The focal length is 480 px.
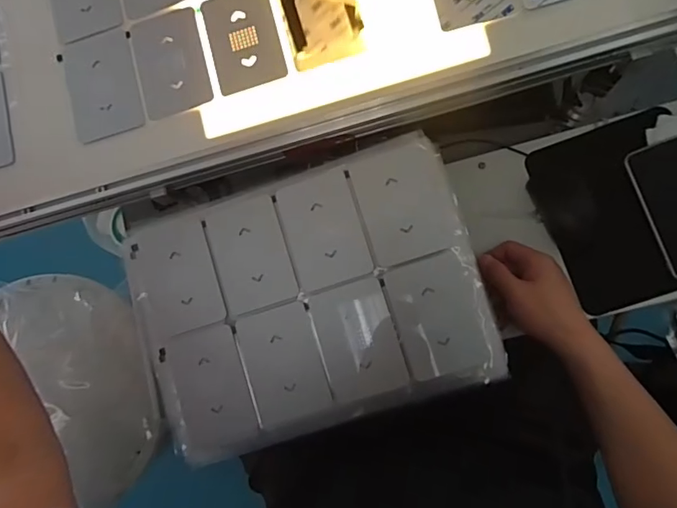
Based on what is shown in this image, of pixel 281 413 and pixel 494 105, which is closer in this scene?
pixel 281 413

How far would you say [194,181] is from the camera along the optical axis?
538mm

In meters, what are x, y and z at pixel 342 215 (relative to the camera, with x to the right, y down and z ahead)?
(0.004, -0.041, 0.507)

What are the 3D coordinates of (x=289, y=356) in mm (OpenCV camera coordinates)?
(-52, 108, 502)

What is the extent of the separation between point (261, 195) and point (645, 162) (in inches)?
17.82

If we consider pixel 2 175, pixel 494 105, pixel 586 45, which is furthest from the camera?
pixel 494 105

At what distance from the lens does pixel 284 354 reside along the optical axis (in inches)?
19.76

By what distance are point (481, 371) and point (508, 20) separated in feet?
1.14

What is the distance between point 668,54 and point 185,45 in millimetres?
580

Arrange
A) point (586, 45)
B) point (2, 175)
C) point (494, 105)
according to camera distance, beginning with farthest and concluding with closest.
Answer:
1. point (494, 105)
2. point (2, 175)
3. point (586, 45)

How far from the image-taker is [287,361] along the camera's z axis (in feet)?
1.65

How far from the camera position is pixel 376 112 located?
1.673 feet

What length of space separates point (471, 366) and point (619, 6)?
0.38 meters

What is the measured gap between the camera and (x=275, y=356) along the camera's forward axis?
0.50 metres

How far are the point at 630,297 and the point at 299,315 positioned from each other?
1.298 ft

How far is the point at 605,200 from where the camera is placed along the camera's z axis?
58.6cm

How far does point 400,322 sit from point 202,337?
213 mm

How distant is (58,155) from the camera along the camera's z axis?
1.747 feet

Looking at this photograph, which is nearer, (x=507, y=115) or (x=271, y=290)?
(x=271, y=290)

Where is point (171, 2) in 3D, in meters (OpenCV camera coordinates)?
(-0.185, -0.277, 0.534)

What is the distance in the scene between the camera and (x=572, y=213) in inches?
23.35

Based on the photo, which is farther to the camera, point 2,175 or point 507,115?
point 507,115

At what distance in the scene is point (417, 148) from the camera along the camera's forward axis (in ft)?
1.65
